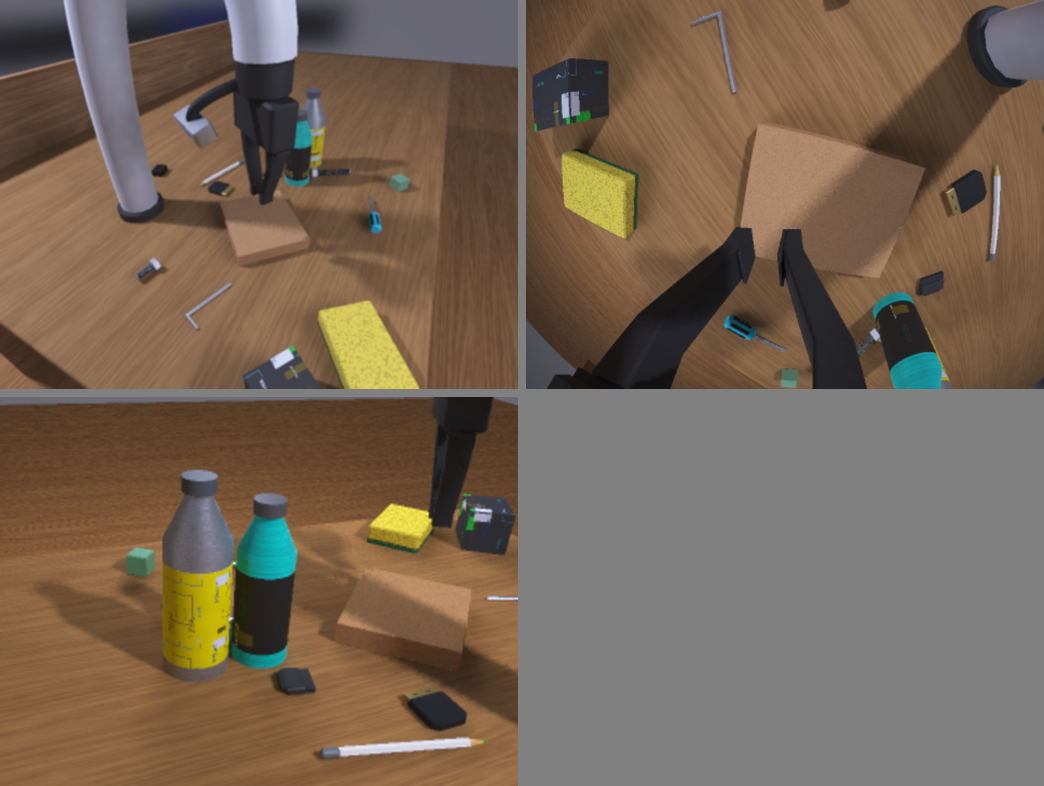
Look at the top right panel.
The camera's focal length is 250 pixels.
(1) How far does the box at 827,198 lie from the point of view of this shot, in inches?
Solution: 8.5 in
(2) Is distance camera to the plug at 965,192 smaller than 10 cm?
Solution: No
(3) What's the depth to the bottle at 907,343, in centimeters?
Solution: 20.8 cm
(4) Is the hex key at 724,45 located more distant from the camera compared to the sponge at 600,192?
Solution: No
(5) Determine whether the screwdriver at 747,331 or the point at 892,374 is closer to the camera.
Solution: The point at 892,374
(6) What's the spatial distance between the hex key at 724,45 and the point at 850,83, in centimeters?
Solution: 11.8 cm
